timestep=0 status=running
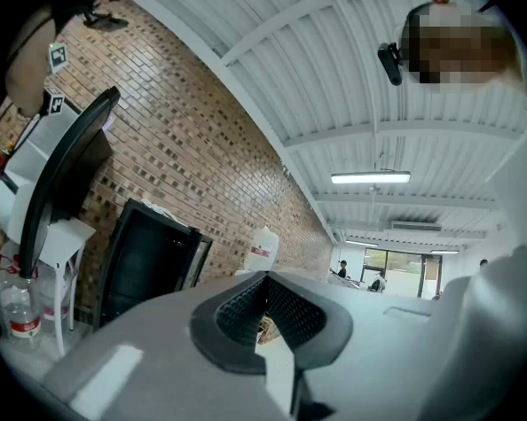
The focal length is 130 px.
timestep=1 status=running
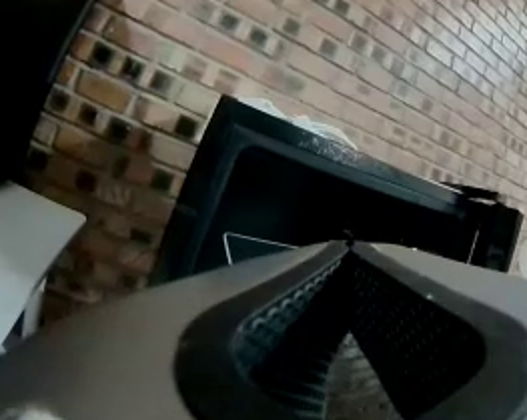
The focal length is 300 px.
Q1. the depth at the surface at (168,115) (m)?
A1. 0.61

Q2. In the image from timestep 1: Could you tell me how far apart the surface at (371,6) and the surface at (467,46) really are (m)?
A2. 0.41

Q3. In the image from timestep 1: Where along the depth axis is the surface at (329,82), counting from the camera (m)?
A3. 0.66

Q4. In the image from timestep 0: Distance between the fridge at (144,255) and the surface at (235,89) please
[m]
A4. 1.82

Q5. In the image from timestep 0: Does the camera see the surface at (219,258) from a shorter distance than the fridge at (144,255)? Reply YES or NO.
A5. NO

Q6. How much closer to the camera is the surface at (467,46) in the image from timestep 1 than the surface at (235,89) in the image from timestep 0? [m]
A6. 0.48

